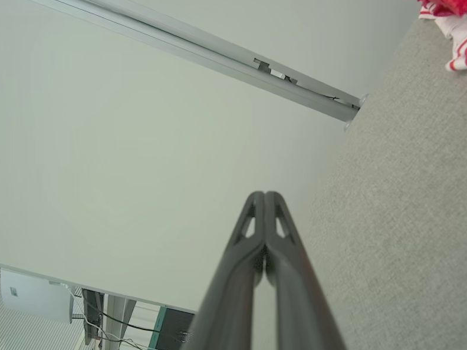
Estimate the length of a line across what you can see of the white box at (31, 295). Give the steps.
Physical size ~ 27.1 cm
Edge pixels: (1, 287), (73, 306)
Size in the image = sqrt((73 - 1)**2 + (306 - 287)**2) = 74 px
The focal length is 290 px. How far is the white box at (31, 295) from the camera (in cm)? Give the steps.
Distance = focal length * physical size / size in the image = 290 * 27.1 / 74 = 106.2 cm
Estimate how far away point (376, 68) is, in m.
0.628
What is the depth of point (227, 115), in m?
0.696
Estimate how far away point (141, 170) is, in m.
0.793
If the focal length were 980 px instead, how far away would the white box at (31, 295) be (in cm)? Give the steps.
Distance = focal length * physical size / size in the image = 980 * 27.1 / 74 = 358.9 cm
